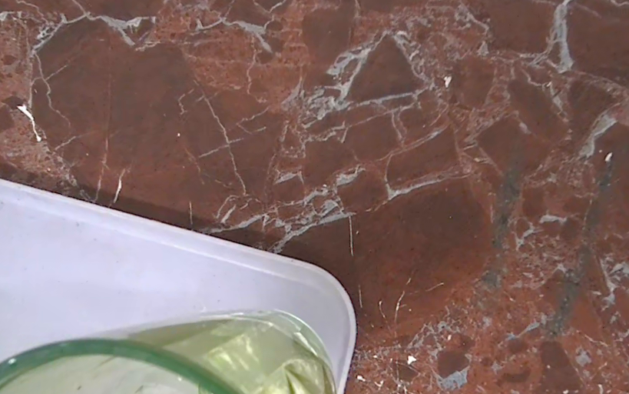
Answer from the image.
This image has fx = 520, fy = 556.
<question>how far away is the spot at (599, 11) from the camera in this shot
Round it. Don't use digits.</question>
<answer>Thirty-four centimetres.</answer>
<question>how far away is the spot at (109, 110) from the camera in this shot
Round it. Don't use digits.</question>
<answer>Thirty-three centimetres.</answer>
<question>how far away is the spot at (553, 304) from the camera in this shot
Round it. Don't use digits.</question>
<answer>Twenty-eight centimetres.</answer>
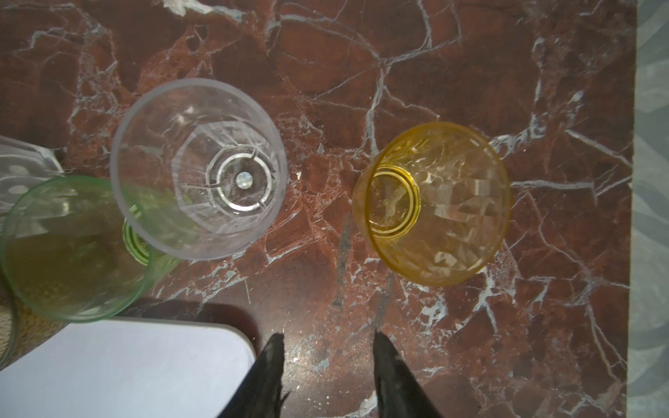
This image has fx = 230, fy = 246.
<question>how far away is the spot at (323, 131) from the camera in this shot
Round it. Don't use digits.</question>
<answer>Twenty-one centimetres.</answer>
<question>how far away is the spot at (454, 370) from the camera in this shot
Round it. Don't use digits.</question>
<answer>Twenty-three centimetres.</answer>
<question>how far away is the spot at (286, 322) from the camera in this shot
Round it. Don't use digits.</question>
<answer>Twenty-two centimetres.</answer>
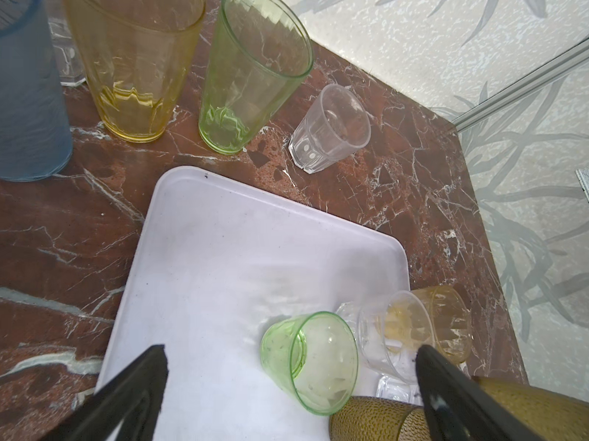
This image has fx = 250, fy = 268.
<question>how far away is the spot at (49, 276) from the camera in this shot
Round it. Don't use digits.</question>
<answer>Nineteen centimetres.</answer>
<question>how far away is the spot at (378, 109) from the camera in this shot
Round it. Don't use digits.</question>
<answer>Fifty-three centimetres.</answer>
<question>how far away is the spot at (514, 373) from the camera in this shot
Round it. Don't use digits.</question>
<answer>Fifty-three centimetres.</answer>
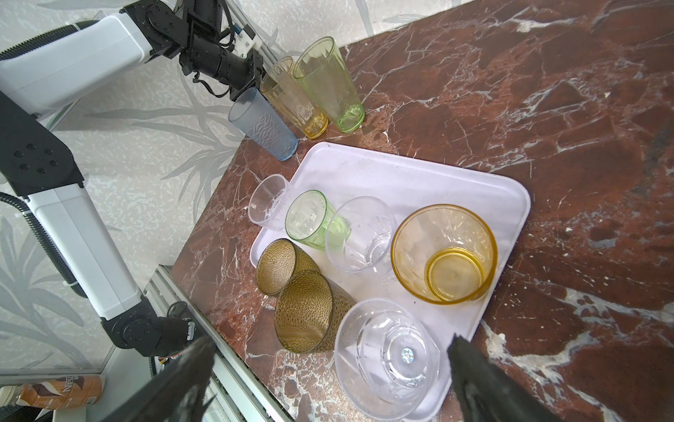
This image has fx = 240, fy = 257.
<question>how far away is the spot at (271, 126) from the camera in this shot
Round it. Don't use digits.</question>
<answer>Forty-nine centimetres.</answer>
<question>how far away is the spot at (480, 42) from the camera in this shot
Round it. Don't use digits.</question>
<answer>Thirty-nine centimetres.</answer>
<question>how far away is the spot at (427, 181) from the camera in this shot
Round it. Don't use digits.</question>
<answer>Thirty-four centimetres.</answer>
